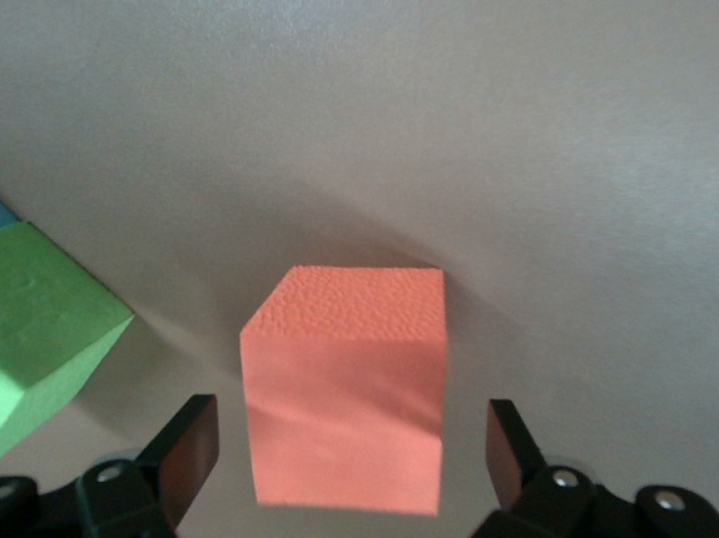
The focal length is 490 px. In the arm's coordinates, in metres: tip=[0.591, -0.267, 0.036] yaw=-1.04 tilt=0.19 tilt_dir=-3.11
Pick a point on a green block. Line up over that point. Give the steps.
Green block: at (49, 322)
Where the gripper would land: (353, 426)
Gap right in the image ≈ -0.114 m
Gap up in the image ≈ 0.032 m
Image right, in the arm's axes = (cos(yaw), sin(yaw)) = (cos(-1.04), sin(-1.04)) = (0.506, -0.862)
Image up, in the arm's axes = (-sin(yaw), cos(yaw)) = (0.862, 0.506)
Move = gap right × image right + gap up × image up = -0.114 × (0.506, -0.862) + 0.032 × (0.862, 0.506) = (-0.030, 0.114) m
New position = tip + move = (0.591, -0.267) + (-0.030, 0.114) = (0.561, -0.153) m
Length of the move = √((-0.030)² + 0.114²) = 0.118 m
Already lined up (within 0.02 m)? 0.118 ≥ 0.02, so no
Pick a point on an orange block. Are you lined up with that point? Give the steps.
Orange block: at (345, 347)
Where the gripper would land: (353, 426)
Gap right in the image ≈ 0.002 m
Gap up in the image ≈ 0.039 m
Image right, in the arm's axes = (cos(yaw), sin(yaw)) = (cos(-1.04), sin(-1.04)) = (0.506, -0.862)
Image up, in the arm's axes = (-sin(yaw), cos(yaw)) = (0.862, 0.506)
Move = gap right × image right + gap up × image up = 0.002 × (0.506, -0.862) + 0.039 × (0.862, 0.506) = (0.035, 0.018) m
New position = tip + move = (0.591, -0.267) + (0.035, 0.018) = (0.626, -0.249) m
Length of the move = √(0.035² + 0.018²) = 0.039 m
Lined up (within 0.02 m)? 0.039 ≥ 0.02, so no
